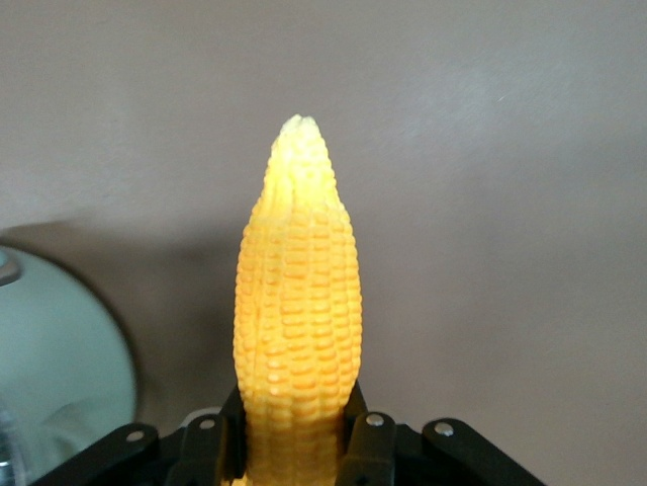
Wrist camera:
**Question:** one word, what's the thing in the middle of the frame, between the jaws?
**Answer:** Corn

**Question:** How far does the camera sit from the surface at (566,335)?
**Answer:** ~33.4 cm

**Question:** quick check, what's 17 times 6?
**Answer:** It's 102

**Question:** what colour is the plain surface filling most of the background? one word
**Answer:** Grey

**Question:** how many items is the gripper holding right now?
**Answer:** Just one

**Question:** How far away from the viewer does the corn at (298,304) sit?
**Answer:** ~12.1 cm

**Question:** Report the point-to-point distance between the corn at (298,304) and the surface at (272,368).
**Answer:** ~2.1 cm

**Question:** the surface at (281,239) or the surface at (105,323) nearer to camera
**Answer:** the surface at (281,239)

